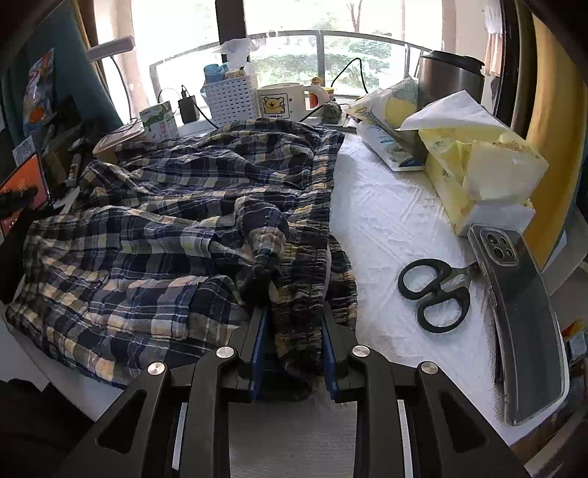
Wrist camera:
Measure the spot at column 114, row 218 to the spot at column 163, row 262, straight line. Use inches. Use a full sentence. The vector from the spot at column 114, row 218 to the spot at column 163, row 262 has a length of 3.4 in.
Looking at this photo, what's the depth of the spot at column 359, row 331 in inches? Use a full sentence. The spot at column 359, row 331 sits 5.0 in from the camera.
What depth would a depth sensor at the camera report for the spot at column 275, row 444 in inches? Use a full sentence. The spot at column 275, row 444 sits 3.4 in from the camera.
